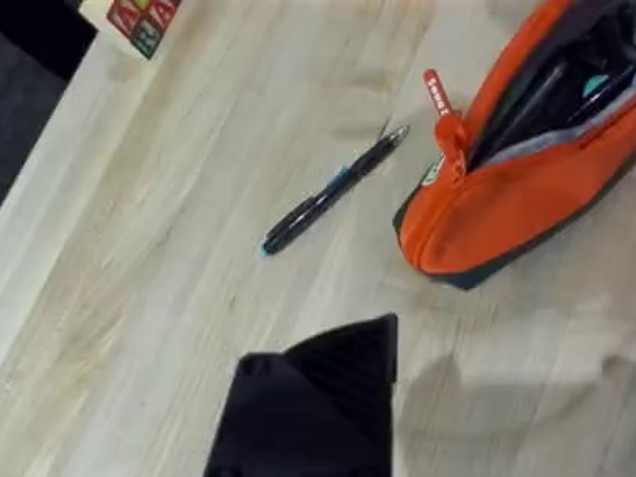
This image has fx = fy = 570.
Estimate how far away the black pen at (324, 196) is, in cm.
43.7
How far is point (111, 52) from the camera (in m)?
0.532
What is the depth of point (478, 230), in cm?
34.5
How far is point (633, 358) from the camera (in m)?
0.364
